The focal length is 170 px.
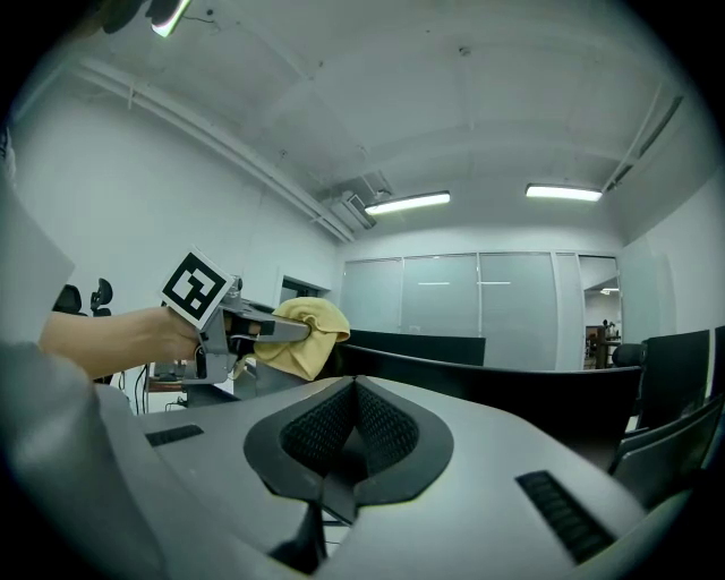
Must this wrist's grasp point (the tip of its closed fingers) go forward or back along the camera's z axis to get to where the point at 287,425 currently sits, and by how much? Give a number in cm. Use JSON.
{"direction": "back", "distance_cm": 3.6}

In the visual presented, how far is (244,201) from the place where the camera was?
180.6 centimetres

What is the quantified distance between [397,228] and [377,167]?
1111 millimetres

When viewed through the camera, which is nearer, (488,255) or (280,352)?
(280,352)

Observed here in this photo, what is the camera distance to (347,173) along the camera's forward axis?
7.963ft

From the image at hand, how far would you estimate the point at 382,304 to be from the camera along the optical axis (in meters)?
2.874

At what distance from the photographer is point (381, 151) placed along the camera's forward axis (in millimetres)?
2112

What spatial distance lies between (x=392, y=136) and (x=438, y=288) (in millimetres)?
2292

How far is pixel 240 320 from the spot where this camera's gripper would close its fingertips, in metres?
0.156

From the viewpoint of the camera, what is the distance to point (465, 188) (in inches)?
96.37

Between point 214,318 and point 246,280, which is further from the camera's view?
point 246,280

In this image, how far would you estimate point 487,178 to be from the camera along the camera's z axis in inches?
86.19

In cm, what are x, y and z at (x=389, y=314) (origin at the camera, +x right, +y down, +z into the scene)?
(46.5, 39.3, 278.1)

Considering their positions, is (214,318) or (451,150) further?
(451,150)

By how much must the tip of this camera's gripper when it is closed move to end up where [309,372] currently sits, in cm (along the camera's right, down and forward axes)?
(-6.4, 6.0, 11.3)

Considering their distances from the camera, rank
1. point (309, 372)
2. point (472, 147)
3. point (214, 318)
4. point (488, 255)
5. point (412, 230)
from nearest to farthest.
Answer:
point (214, 318)
point (309, 372)
point (472, 147)
point (488, 255)
point (412, 230)

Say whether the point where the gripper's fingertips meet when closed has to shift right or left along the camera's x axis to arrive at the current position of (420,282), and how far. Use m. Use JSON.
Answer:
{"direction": "right", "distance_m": 0.955}

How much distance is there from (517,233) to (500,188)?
86.8cm

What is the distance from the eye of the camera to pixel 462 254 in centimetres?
237.2

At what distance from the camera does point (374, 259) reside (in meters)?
3.093

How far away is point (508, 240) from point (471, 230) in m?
0.581

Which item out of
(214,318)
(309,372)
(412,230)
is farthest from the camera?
(412,230)

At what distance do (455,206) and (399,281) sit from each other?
1616mm

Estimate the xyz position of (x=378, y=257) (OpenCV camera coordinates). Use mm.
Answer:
(326, -592, 3043)

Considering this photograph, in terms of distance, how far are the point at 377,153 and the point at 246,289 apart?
2.631 metres

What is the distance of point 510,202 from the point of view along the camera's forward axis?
2.068 m

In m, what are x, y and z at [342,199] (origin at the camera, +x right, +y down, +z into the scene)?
(-0.288, -1.443, 2.536)
